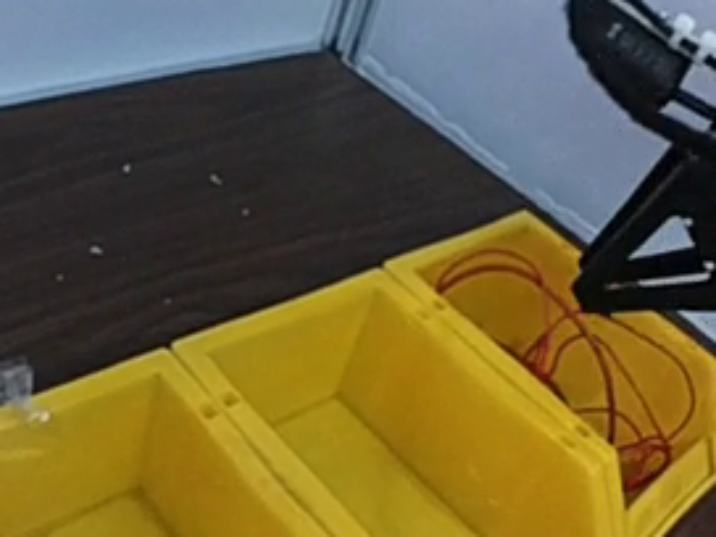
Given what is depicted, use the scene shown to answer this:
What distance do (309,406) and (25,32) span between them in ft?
1.134

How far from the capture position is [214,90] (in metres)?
0.664

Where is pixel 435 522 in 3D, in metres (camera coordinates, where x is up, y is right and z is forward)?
(-0.119, 0.036, 0.402)

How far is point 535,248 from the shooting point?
47.7cm

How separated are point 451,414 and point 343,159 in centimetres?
28.5

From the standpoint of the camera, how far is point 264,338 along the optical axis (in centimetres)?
36.3

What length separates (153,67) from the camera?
0.676m

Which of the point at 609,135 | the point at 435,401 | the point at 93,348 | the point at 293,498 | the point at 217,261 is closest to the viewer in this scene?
the point at 293,498

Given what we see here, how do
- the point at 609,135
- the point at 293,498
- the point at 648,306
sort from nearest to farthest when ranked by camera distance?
the point at 293,498 → the point at 648,306 → the point at 609,135

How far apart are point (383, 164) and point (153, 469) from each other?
1.141 feet

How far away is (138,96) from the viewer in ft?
2.048

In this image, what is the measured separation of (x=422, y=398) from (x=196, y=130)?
0.978ft

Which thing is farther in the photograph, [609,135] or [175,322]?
[609,135]

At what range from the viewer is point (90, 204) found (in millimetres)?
516

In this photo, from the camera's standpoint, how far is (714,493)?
0.468 metres

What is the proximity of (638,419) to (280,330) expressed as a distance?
0.671 feet

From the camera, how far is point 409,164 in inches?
25.75

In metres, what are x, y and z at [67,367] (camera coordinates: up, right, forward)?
(-0.049, -0.141, 0.415)

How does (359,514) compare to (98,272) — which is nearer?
(359,514)

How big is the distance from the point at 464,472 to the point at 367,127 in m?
0.348

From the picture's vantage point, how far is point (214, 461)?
0.313 meters

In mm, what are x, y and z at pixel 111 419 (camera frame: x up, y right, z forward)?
(-58, -92, 323)

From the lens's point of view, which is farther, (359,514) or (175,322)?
(175,322)
